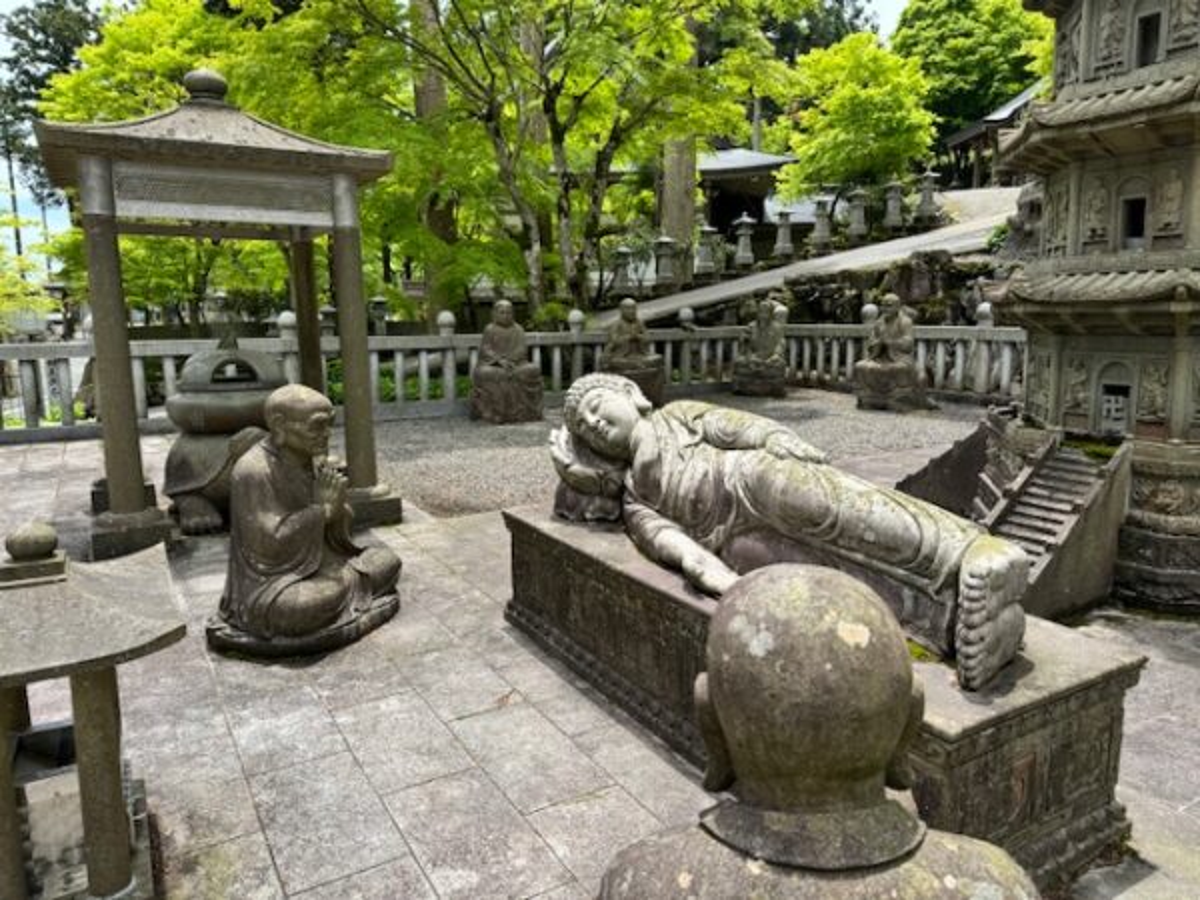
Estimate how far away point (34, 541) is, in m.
2.893
